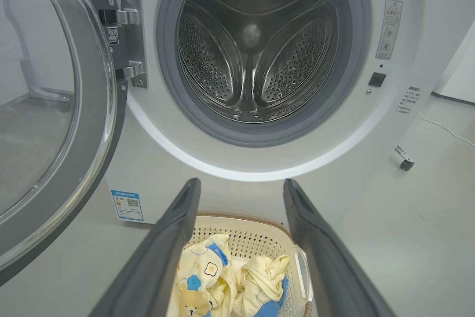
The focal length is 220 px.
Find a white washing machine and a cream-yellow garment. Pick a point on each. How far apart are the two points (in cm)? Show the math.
White washing machine: at (275, 93), depth ~ 41.3 cm
Cream-yellow garment: at (261, 273), depth ~ 42.2 cm
Difference in the image plane ~ 35.0 cm
Depth difference = 42.2 - 41.3 = 0.9 cm
Distance = sqrt(difference in the image plane**2 + depth difference**2) = sqrt(35.0**2 + 0.9**2) = 35.0 cm
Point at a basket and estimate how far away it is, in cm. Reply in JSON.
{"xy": [259, 238], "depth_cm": 51.4}
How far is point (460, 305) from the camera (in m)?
0.538
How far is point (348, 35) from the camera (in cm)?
32.1
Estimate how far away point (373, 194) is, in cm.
86.2
